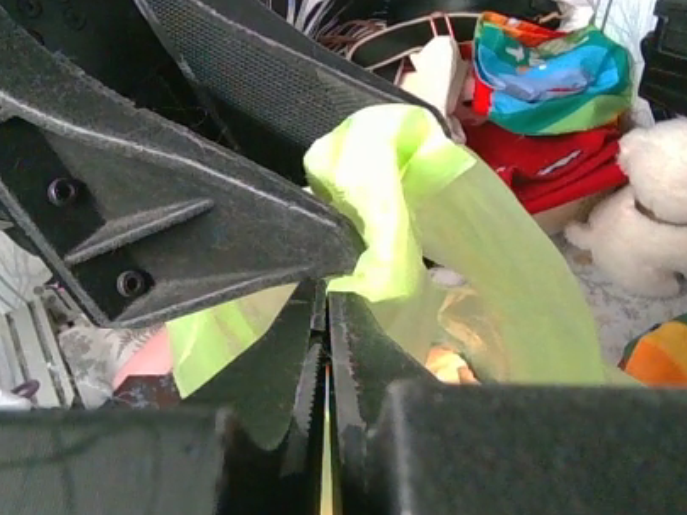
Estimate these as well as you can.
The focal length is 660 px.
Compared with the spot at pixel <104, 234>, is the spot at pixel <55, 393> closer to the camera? Nope
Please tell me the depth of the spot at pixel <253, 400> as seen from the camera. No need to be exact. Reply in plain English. Close to 8 cm.
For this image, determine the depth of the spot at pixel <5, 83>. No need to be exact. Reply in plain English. It's about 13 cm away.
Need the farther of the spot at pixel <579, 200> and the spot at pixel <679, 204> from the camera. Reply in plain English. That would be the spot at pixel <579, 200>.
